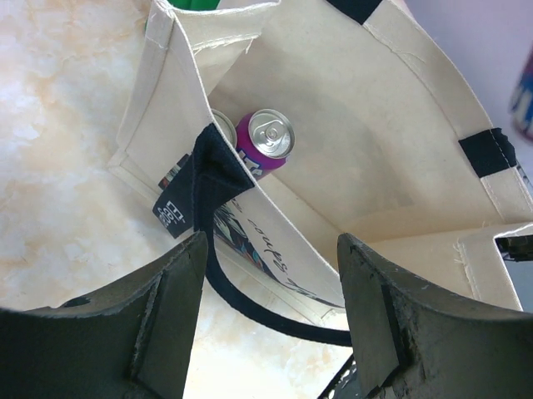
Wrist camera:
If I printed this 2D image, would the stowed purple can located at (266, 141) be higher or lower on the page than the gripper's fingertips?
Higher

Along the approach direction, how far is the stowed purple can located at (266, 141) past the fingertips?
Around 17.3 centimeters

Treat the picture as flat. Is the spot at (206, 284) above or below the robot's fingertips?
Below

